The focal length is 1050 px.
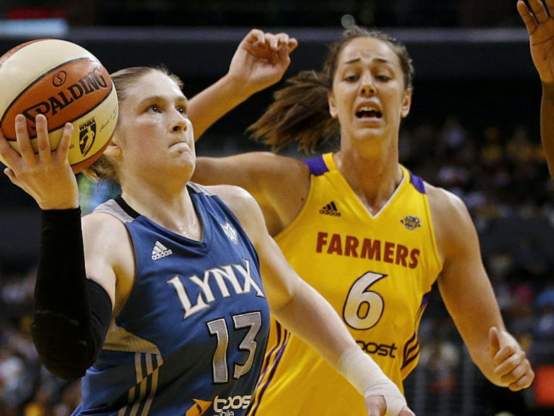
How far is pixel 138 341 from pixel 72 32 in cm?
2084

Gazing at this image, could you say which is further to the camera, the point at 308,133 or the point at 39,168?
the point at 308,133

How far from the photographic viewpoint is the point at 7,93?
9.86 ft

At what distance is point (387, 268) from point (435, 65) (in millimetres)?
19567

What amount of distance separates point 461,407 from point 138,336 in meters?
13.2

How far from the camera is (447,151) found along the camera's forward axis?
22.9m

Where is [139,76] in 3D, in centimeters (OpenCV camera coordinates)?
(-47, -44, 356)

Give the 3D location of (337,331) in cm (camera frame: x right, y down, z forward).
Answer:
(22, 44, 377)

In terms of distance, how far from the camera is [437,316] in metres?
18.4

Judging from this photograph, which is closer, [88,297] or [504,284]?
[88,297]

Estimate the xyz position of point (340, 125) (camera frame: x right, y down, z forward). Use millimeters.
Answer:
(298, -382, 4889)

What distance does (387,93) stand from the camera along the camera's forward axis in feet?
15.5

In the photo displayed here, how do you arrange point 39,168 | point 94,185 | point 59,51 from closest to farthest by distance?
point 39,168, point 59,51, point 94,185

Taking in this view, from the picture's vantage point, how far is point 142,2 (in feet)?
79.9

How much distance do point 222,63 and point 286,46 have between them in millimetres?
18748

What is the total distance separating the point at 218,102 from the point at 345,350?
154cm

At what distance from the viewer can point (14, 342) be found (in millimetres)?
17806

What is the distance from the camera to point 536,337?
15.9m

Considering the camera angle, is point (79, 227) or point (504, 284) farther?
point (504, 284)

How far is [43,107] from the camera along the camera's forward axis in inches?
119

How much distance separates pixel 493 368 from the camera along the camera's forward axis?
14.4 ft

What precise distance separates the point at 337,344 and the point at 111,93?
1.21 meters

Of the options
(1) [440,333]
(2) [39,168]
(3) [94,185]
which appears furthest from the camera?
(1) [440,333]
